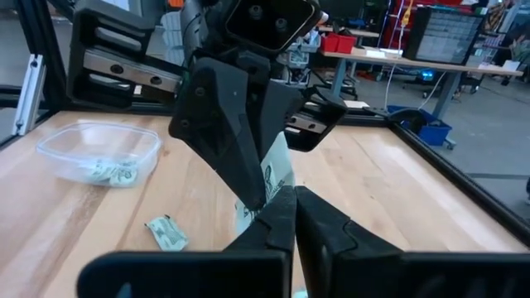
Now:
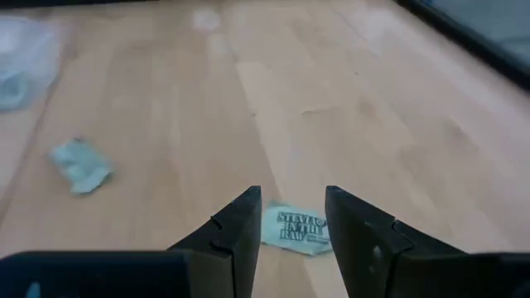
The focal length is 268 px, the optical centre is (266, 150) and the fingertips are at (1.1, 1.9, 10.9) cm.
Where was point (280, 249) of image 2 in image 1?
out of view
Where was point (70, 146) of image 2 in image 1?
[162, 220]
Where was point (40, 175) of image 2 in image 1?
[140, 238]
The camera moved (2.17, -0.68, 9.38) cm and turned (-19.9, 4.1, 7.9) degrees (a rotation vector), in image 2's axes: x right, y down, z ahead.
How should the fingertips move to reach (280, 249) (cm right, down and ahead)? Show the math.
In image 1: out of view, so can't triangulate
Estimated depth ≈ 17.3 cm
Right of the camera = (x - centre x) * depth / focal length = (280 - 266) * 17.3 / 268 = 0.9 cm
Down from the camera = (y - centre y) * depth / focal length = (249 - 150) * 17.3 / 268 = 6.4 cm
From the fingertips = (right, down, depth) - fingertips = (0.9, 6.4, 17.3) - (1.1, 1.9, 10.9) = (-0.2, 4.5, 6.4) cm
If I closed now, would that point be between the fingertips? no
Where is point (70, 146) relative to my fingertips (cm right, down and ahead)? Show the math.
In image 1: (162, 220)
Lens distortion: small
With the camera's turn undone = (162, 220) rotated by (19.9, -4.1, -7.9) degrees = (148, 141)
Disparity in x = 148 - 70 = 78 px
Pixels from centre = 148 - 266 = -118 px
Depth = (focal length * move right - pixels from centre * move ahead) / disparity = (268 * 2.17 - (-118) * 9.38) / 78 = (581.56 - (-1106.84)) / 78 = 1688.4 / 78 = 21.6 cm
Right of the camera = (x - centre x) * depth / focal length = (70 - 266) * 21.6 / 268 = -15.8 cm
Down from the camera = (y - centre y) * depth / focal length = (146 - 150) * 21.6 / 268 = -0.3 cm
From the fingertips = (right, down, depth) - fingertips = (-15.8, -0.3, 21.6) - (1.1, 1.9, 10.9) = (-16.9, -2.2, 10.7) cm
If I closed now, would that point be between the fingertips? no
